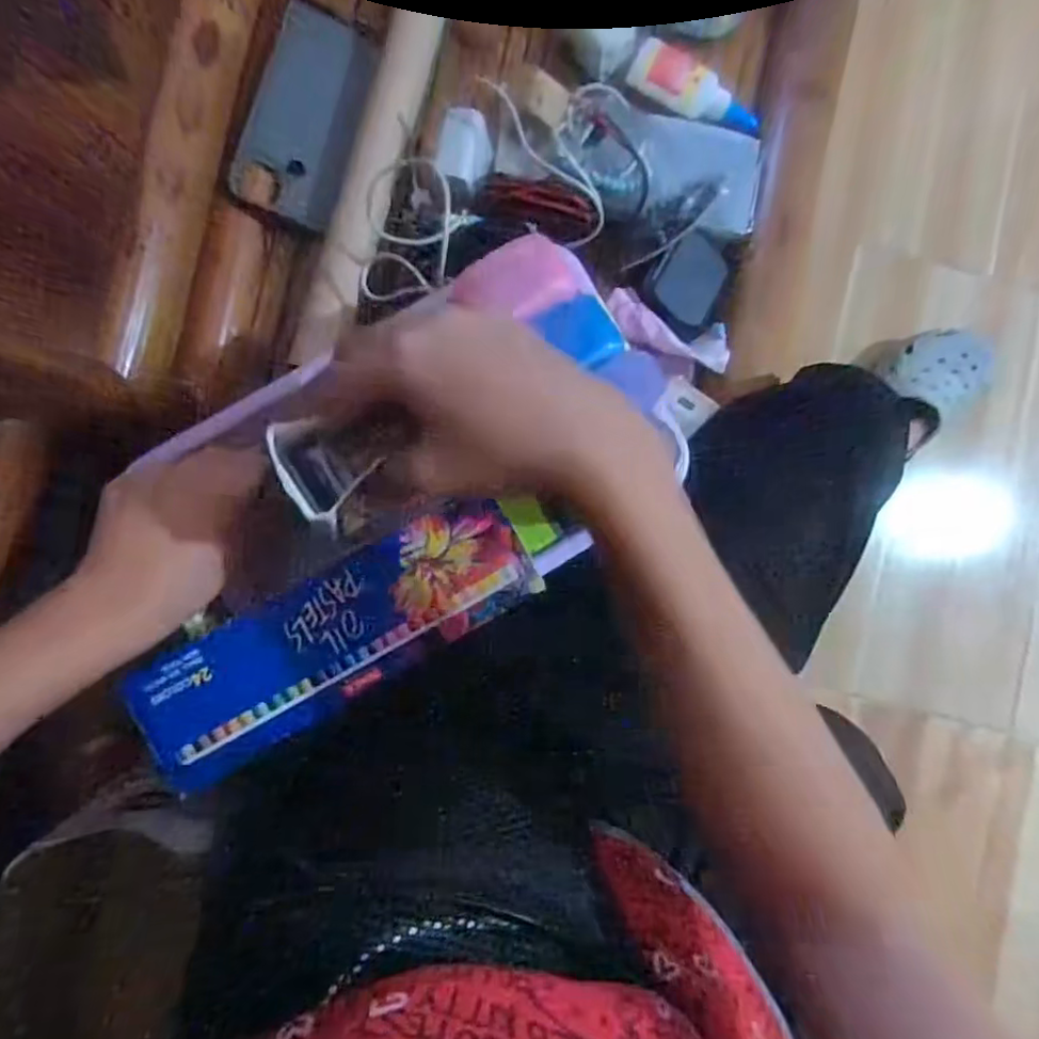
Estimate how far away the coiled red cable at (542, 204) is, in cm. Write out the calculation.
Opposite edges: (478, 188), (598, 222)
Actual span ≈ 8.7 cm
Apparent span = √((598 - 478)² + (222 - 188)²) = 125 px
Focal length ≈ 660 px
Depth = focal length × actual span / apparent span = 660 × 8.7 / 125 = 45.9 cm
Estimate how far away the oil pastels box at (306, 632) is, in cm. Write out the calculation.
Opposite edges: (144, 742), (517, 537)
Actual span ≈ 22.2 cm
Apparent span = √((517 - 144)² + (742 - 537)²) = 426 px
Depth = focal length × actual span / apparent span = 660 × 22.2 / 426 = 34.4 cm
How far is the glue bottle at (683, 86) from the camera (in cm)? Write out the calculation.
Opposite edges: (632, 57), (760, 124)
Actual span ≈ 11.1 cm
Apparent span = √((760 - 632)² + (124 - 57)²) = 144 px
Depth = focal length × actual span / apparent span = 660 × 11.1 / 144 = 50.9 cm
